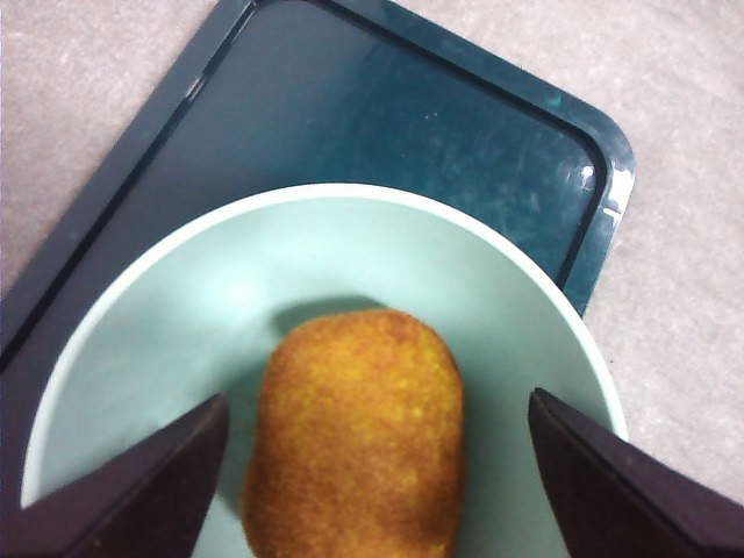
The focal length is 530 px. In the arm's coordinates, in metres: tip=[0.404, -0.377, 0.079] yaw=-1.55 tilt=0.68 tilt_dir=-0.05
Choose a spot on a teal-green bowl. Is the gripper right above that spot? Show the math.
Teal-green bowl: pixel (187, 326)
Spot straight below the gripper: (385, 406)
Error right in the picture ~ -0.052 m
Error up in the picture ~ 0.023 m
Picture right, in the arm's axes = (cos(yaw), sin(yaw)) = (cos(-1.55), sin(-1.55)) = (0.021, -1.000)
Picture up, in the arm's axes = (-sin(yaw), cos(yaw)) = (1.000, 0.021)
Move = error right * picture right + error up * picture up = -0.052 * (0.021, -1.000) + 0.023 * (1.000, 0.021) = (0.022, 0.052) m
Target = tip + move = (0.404, -0.377) + (0.022, 0.052) = (0.426, -0.325) m
Length of the move = sqrt(0.022**2 + 0.052**2) = 0.056 m
Lined up (within 0.02 m)? 0.056 >= 0.02, so no
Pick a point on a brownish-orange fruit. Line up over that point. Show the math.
Brownish-orange fruit: pixel (355, 471)
Spot straight below the gripper: (385, 406)
Error right in the picture ~ -0.007 m
Error up in the picture ~ -0.014 m
Picture right, in the arm's axes = (cos(yaw), sin(yaw)) = (cos(-1.55), sin(-1.55)) = (0.021, -1.000)
Picture up, in the arm's axes = (-sin(yaw), cos(yaw)) = (1.000, 0.021)
Move = error right * picture right + error up * picture up = -0.007 * (0.021, -1.000) + (-0.014) * (1.000, 0.021) = (-0.014, 0.007) m
Target = tip + move = (0.404, -0.377) + (-0.014, 0.007) = (0.390, -0.370) m
Length of the move = sqrt((-0.014)**2 + 0.007**2) = 0.016 m
Lined up before moving (within 0.02 m)? 0.016 < 0.02, so yes
